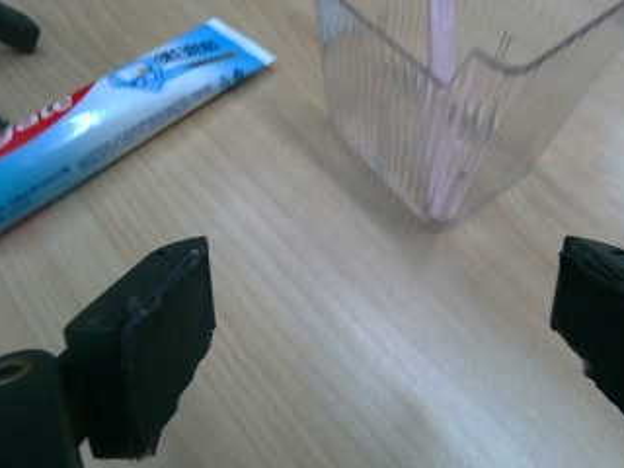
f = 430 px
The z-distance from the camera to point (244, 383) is 18.3 cm.
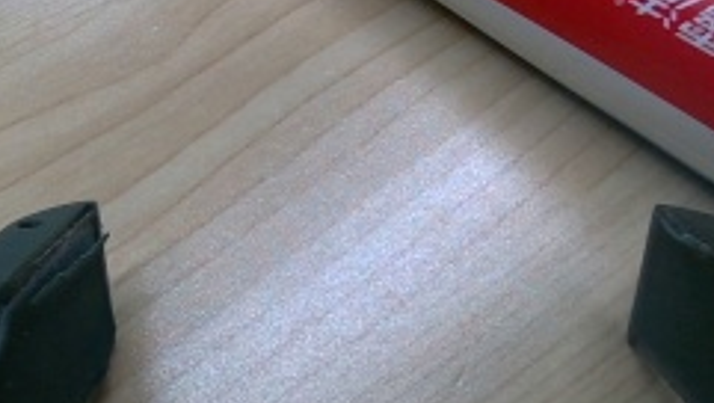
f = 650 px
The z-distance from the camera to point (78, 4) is 13.1 cm.
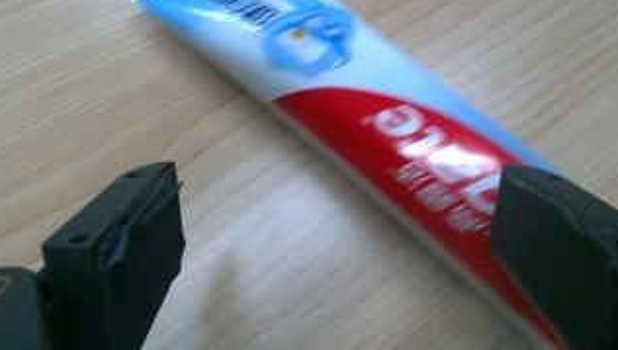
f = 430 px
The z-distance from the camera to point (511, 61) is 16.4 cm.
